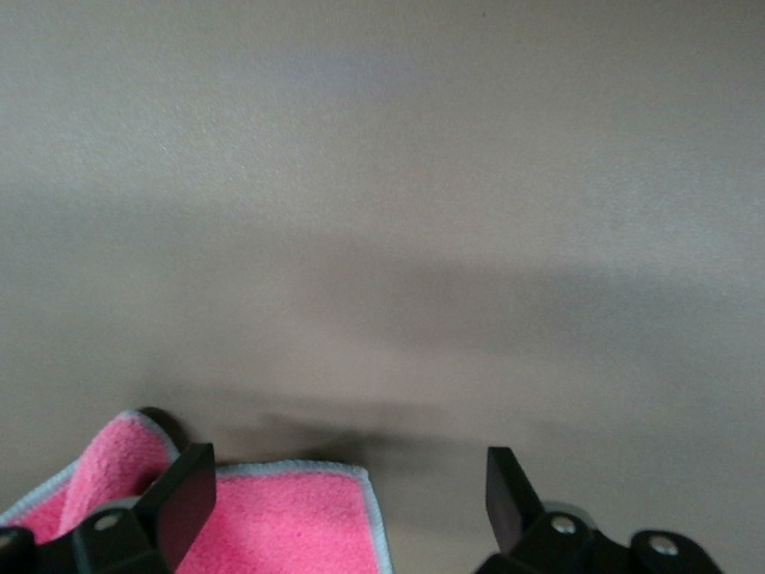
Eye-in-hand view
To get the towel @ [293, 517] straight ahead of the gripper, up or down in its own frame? Down.
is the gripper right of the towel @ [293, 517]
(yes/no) Yes.
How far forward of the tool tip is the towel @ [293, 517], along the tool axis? About 1.9 cm.
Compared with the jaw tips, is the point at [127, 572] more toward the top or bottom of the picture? Bottom.
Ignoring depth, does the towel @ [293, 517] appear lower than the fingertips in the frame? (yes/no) Yes.
